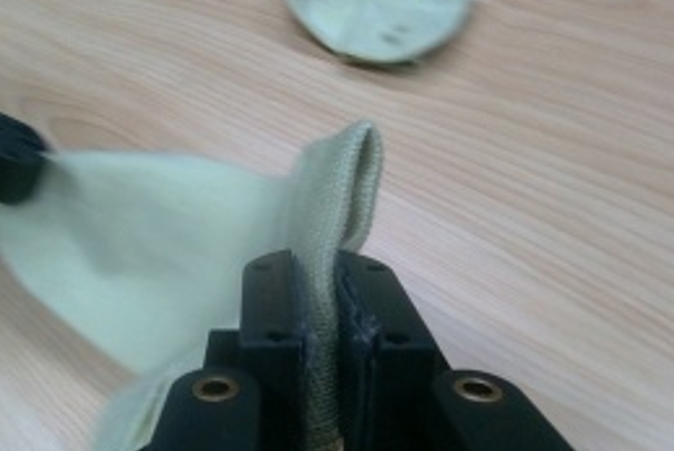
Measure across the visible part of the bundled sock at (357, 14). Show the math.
Real size ≈ 8.5 cm
Edges: (292, 14), (467, 14)
Size in pixels = 467 − 292 = 175 px
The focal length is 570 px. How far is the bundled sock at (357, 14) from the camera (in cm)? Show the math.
Distance = focal length × real size / size in pixels = 570 × 8.5 / 175 = 27.7 cm
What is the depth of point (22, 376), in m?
0.213
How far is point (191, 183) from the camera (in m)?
0.181
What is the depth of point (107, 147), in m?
0.273
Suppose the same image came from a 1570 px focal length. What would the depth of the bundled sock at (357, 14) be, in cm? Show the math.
Distance = focal length × real size / size in pixels = 1570 × 8.5 / 175 = 76.3 cm
